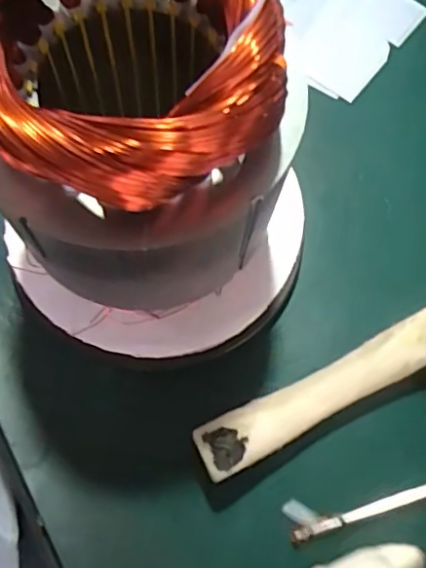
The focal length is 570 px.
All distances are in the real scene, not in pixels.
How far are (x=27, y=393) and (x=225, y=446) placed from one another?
12.9cm

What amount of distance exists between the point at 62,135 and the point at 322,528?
0.862 ft

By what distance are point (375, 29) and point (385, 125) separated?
87 millimetres

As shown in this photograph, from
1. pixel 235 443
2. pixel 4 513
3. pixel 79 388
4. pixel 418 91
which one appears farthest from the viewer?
pixel 418 91

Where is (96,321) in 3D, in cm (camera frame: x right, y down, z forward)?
(-7.3, 2.3, 35.5)

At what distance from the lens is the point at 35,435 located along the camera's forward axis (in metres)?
0.347

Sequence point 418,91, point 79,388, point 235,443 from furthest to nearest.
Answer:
point 418,91 → point 79,388 → point 235,443

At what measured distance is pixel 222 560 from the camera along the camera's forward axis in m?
0.328

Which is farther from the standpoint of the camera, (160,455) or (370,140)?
(370,140)

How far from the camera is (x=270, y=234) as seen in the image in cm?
37.5

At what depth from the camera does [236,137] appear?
0.205 m

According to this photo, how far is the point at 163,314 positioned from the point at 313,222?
13.2cm

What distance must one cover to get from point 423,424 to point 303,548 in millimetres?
106

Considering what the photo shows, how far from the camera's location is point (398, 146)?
1.450 feet

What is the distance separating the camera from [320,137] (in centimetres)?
42.9

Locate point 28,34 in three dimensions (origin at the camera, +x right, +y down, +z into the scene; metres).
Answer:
(-0.081, -0.110, 0.243)

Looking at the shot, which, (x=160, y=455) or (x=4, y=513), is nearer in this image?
(x=160, y=455)

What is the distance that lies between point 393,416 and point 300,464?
0.067 meters

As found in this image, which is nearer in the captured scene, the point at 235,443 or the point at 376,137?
the point at 235,443

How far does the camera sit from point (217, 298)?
36.2 centimetres

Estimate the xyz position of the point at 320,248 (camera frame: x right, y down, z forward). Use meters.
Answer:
(0.078, -0.026, 0.413)

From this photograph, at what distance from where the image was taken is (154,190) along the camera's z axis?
0.209 meters

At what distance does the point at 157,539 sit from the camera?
13.02 inches
